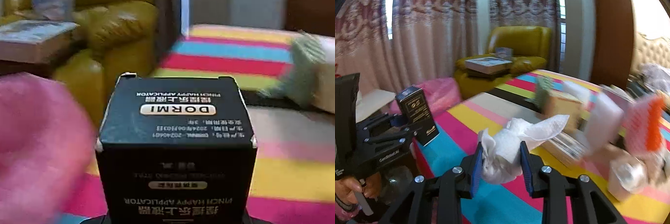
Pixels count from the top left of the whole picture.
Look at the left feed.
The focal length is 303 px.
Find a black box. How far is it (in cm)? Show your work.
Position in the image: (178, 185)
Edge pixels: (103, 186), (248, 189)
Apparent size = √((248 - 103)² + (189 - 186)²) = 145 px
True size ≈ 3.7 cm
Distance from the camera = focal length · true size / apparent size = 303 · 3.7 / 145 = 7.7 cm
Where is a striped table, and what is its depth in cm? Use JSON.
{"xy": [325, 215], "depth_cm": 18.9}
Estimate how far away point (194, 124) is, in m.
0.073
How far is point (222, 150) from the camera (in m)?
0.069
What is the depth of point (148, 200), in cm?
7.7
